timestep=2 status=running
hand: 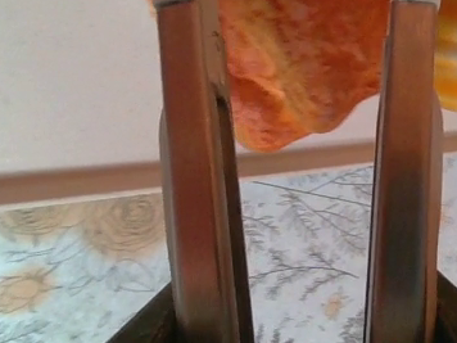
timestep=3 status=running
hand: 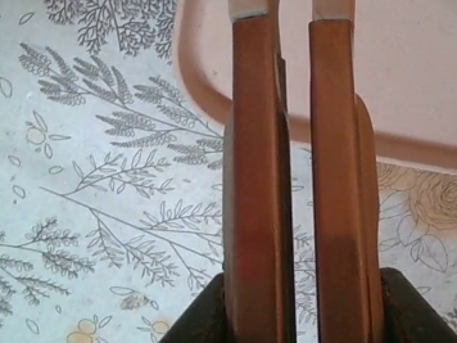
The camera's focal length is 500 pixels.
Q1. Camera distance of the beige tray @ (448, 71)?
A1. about 20.5 cm

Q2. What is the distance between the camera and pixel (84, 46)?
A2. about 21.5 cm

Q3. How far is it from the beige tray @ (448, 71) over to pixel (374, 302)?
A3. about 16.2 cm

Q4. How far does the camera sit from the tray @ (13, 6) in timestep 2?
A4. about 18.1 cm

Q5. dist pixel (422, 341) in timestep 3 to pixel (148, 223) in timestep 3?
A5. about 19.4 cm

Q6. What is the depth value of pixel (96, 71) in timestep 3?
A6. about 21.9 cm

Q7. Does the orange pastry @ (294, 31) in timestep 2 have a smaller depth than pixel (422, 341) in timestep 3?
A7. no

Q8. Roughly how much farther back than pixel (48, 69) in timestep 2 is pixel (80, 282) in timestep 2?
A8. about 4.3 cm

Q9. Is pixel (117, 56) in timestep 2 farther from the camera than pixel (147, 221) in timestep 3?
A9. no

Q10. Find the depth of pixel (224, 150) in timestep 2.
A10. about 8.1 cm

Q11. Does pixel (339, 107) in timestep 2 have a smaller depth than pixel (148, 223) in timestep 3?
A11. yes

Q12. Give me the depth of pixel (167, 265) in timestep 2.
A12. about 25.3 cm

